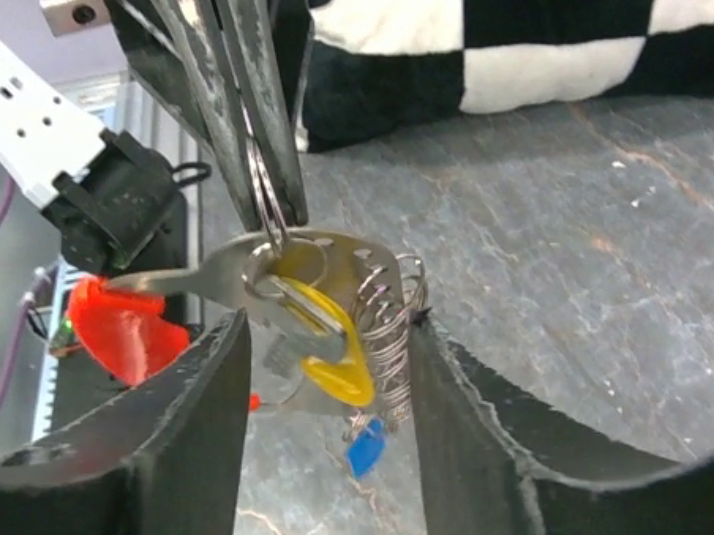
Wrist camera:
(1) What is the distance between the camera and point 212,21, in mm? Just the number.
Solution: 127
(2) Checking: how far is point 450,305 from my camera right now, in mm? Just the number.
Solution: 543
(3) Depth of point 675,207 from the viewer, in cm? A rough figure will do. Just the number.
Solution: 58
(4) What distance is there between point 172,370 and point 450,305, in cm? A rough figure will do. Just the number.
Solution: 45
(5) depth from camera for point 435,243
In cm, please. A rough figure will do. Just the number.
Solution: 58
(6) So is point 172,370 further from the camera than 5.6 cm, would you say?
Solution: yes
